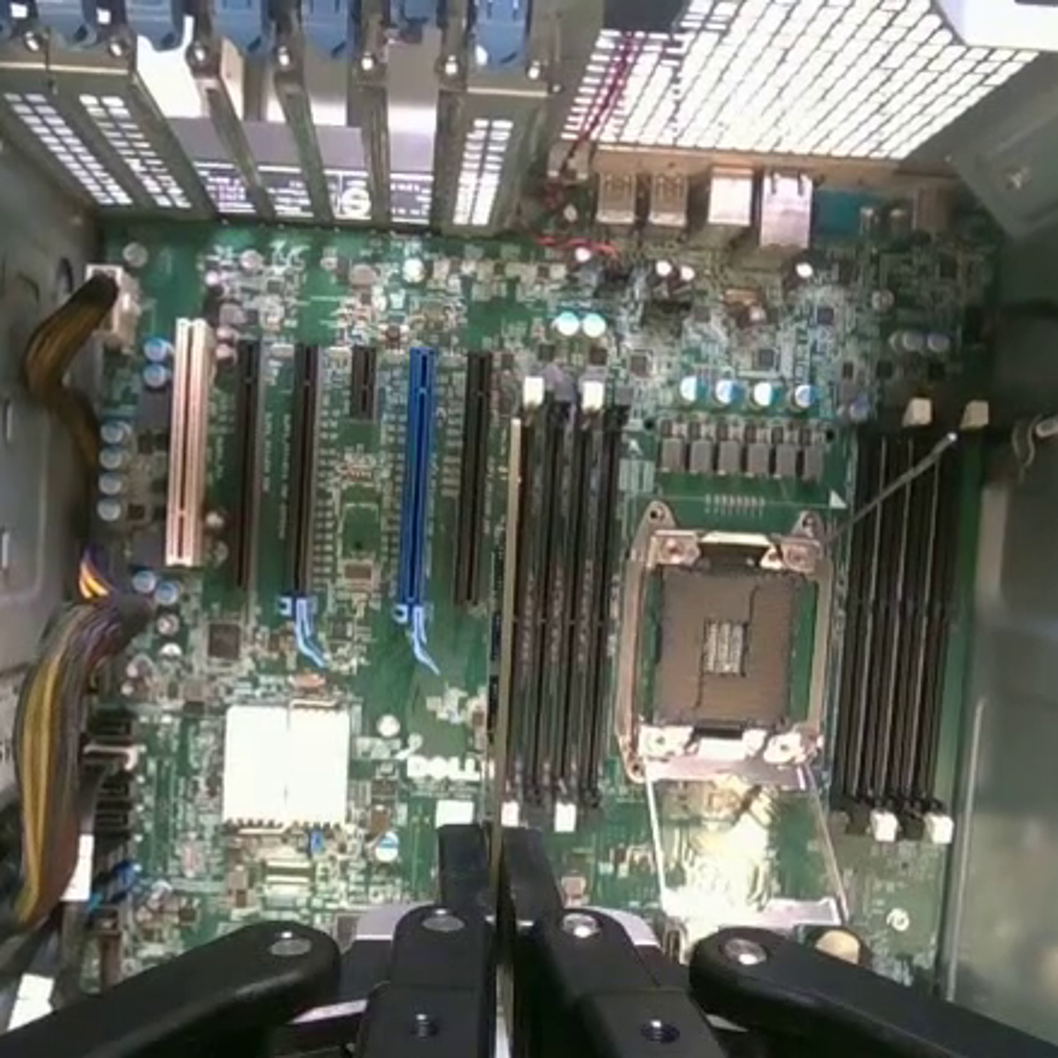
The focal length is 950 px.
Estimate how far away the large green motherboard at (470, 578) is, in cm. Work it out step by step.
Actual span ≈ 26.2 cm
Opposite edges: (106, 573), (841, 585)
Span in pixels = √((841 − 106)² + (585 − 573)²) = 735 px
Depth = focal length × actual span / span in pixels = 950 × 26.2 / 735 = 33.9 cm
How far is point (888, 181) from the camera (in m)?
0.32
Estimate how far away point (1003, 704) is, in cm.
33.2
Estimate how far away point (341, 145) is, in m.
0.27
